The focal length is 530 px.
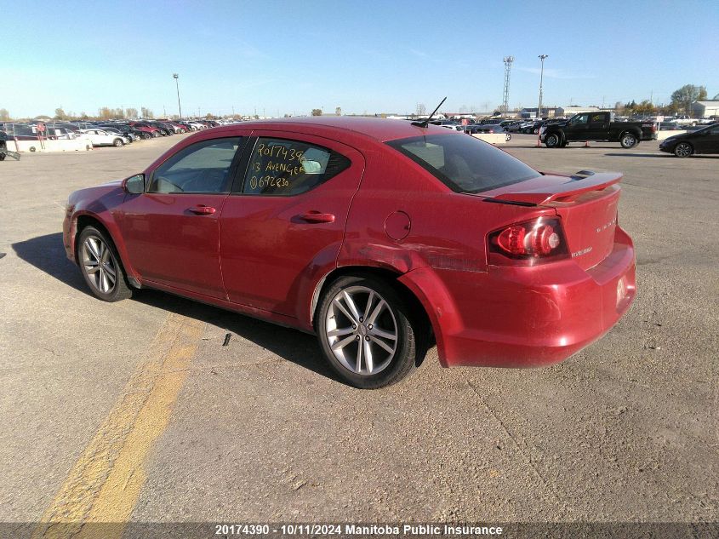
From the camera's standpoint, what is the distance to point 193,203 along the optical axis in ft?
12.8

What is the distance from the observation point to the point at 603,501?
2301 mm

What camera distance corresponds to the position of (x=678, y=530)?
2117 mm

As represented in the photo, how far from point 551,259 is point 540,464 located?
1007mm

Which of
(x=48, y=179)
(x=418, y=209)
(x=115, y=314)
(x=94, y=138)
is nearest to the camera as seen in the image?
(x=418, y=209)

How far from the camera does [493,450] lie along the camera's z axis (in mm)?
2666

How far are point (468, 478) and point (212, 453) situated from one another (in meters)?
1.28

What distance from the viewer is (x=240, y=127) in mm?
3898

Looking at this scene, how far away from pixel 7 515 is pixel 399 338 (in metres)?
2.02

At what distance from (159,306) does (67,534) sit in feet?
9.44

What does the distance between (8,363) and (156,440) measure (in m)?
1.69

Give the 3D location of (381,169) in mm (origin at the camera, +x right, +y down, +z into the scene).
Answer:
(131, -595, 3119)

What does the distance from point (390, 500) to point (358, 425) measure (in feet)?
1.98

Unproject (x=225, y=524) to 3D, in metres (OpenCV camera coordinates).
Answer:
(-0.56, 1.07, 2.21)

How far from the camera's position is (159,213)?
4137 millimetres

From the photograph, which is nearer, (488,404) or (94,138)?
(488,404)

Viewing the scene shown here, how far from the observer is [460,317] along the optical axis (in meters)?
2.80

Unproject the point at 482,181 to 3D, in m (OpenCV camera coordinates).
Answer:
(0.74, -0.52, 3.15)

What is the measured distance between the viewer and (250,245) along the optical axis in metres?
3.56

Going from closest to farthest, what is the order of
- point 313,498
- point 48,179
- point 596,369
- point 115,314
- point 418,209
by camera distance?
point 313,498 → point 418,209 → point 596,369 → point 115,314 → point 48,179

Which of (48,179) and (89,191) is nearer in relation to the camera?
(89,191)

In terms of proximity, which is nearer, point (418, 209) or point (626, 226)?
point (418, 209)

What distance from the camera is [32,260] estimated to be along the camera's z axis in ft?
21.2
